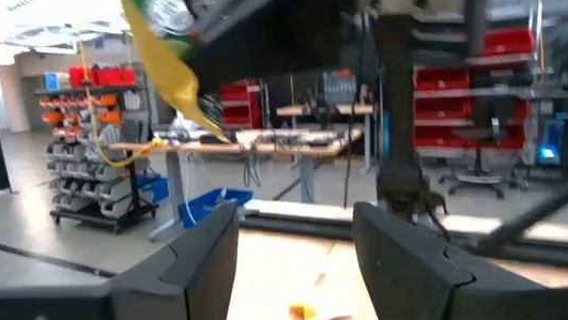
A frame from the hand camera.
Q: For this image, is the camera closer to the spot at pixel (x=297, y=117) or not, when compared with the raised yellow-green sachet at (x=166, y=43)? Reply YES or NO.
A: NO
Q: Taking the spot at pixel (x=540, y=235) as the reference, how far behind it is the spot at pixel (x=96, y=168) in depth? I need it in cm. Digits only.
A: 223.7
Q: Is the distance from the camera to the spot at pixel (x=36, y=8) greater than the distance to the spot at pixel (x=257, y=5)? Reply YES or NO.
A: YES
